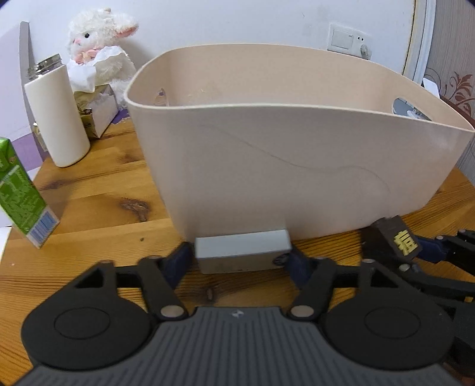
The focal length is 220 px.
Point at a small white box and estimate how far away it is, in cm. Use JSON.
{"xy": [242, 251], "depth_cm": 13.1}
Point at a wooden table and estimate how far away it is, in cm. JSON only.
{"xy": [98, 190], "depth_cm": 21.5}
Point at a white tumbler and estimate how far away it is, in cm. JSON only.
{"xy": [58, 114], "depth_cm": 19.8}
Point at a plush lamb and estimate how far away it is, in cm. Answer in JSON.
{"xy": [100, 50], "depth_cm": 28.8}
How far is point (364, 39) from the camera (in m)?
0.49
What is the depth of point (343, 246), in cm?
17.0
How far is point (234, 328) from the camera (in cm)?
5.3
